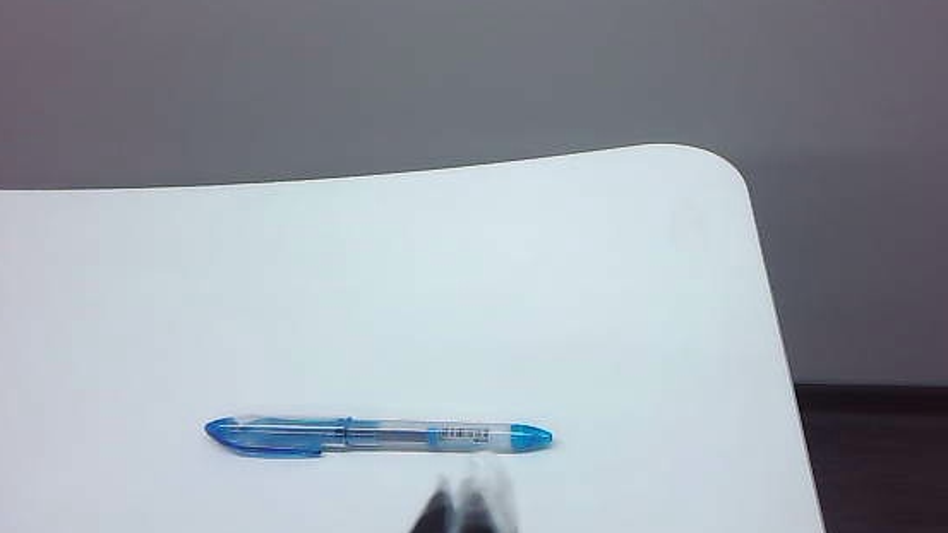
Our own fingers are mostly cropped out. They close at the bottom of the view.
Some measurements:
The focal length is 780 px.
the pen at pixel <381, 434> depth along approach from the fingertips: 17.3 centimeters
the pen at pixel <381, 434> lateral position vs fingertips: left 5.5 centimeters
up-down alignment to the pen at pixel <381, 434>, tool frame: down 17.8 centimeters
